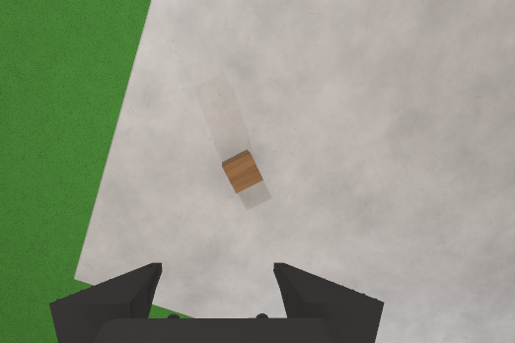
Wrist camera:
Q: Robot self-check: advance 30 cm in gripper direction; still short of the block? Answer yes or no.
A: No.
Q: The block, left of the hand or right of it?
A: right
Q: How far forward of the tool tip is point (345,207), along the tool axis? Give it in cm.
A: 16.8
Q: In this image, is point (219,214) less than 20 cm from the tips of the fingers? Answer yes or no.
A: Yes.
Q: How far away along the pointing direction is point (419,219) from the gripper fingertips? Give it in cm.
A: 16.8
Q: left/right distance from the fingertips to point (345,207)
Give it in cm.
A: right 16.3
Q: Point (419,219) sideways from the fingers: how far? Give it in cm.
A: right 26.2
